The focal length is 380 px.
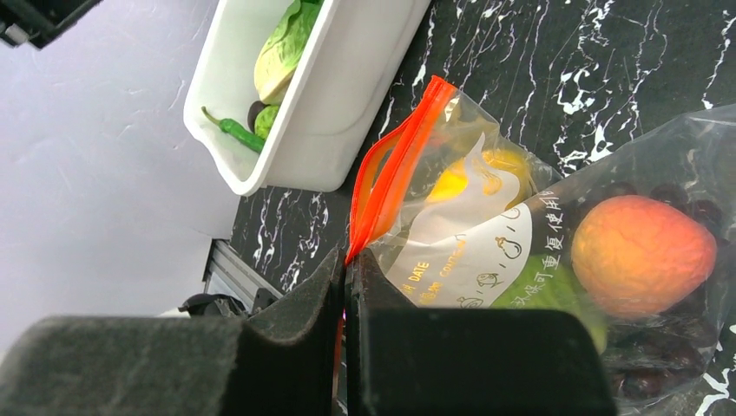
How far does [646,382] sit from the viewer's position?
25.9 centimetres

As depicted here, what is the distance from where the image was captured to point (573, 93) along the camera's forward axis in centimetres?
32.8

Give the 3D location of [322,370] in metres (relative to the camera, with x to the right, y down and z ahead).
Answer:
(-0.010, 0.034, 0.081)

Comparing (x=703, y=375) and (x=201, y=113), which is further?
(x=201, y=113)

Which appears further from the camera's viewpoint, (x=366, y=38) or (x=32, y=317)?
(x=32, y=317)

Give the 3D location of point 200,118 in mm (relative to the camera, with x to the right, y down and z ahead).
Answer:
(-270, -151, 601)

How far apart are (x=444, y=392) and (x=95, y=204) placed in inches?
30.14

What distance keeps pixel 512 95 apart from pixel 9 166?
69.8 cm

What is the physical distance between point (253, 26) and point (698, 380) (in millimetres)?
669

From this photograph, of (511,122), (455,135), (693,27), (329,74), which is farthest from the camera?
(329,74)

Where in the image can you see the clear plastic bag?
(486, 243)

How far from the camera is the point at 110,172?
2.088 ft

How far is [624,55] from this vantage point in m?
0.30

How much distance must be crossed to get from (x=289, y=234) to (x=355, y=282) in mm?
514

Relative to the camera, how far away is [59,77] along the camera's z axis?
0.56 m

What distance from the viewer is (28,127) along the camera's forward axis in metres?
0.55

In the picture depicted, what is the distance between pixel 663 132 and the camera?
0.900 feet

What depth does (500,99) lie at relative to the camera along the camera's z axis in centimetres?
37.8
